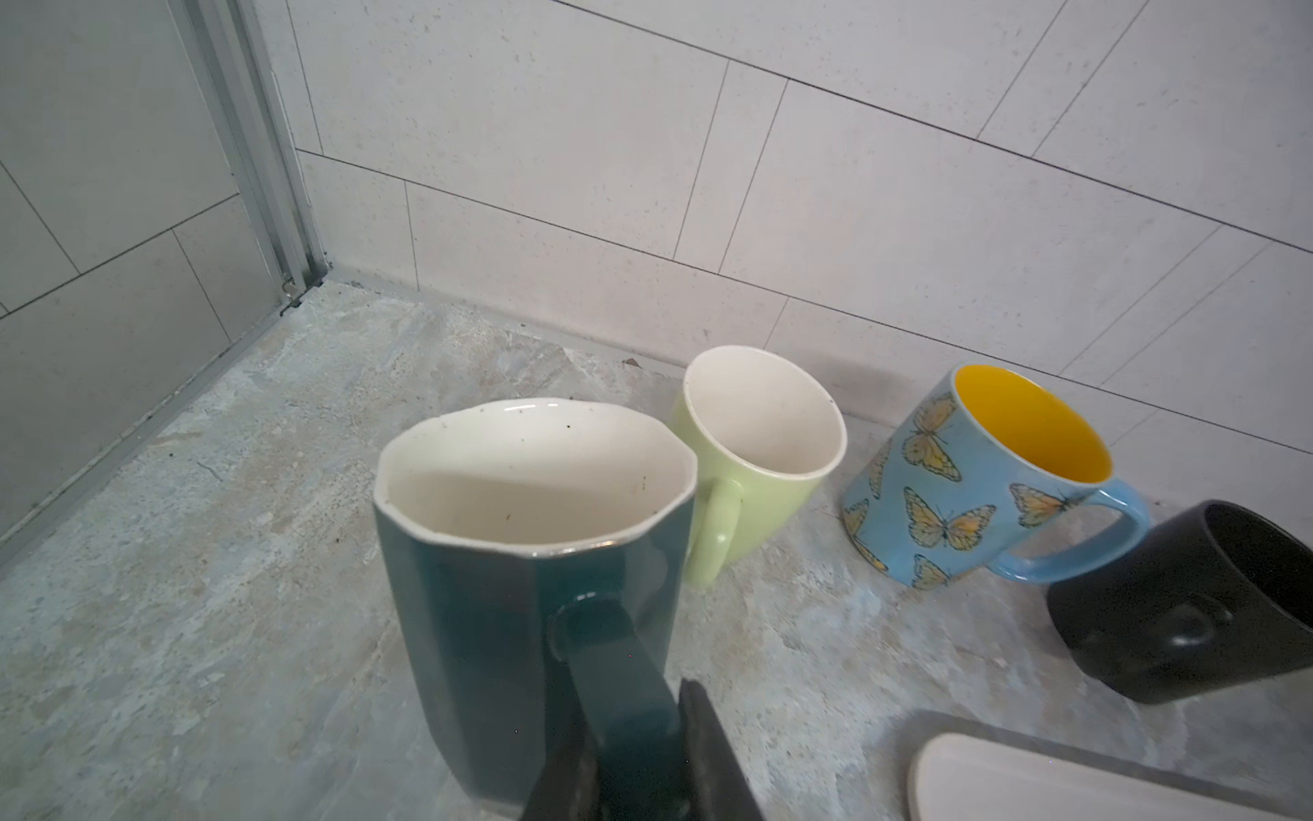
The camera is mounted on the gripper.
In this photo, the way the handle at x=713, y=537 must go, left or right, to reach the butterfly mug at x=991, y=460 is right.
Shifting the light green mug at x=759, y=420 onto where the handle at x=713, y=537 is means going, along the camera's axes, 40 mm to the left, 46 mm down and 77 mm back.
